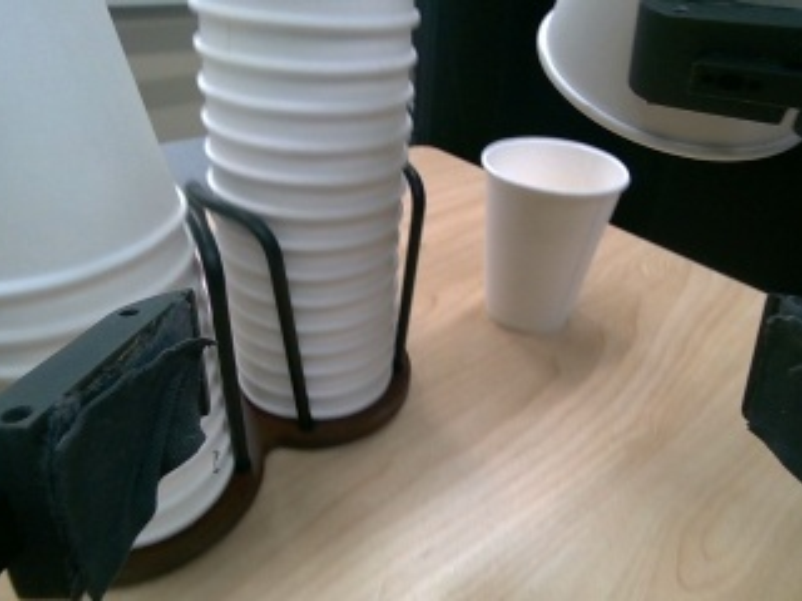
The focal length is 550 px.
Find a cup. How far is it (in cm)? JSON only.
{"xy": [527, 161], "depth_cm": 36.7}
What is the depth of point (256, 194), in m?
0.212
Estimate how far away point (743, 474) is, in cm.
28.1
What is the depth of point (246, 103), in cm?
19.3
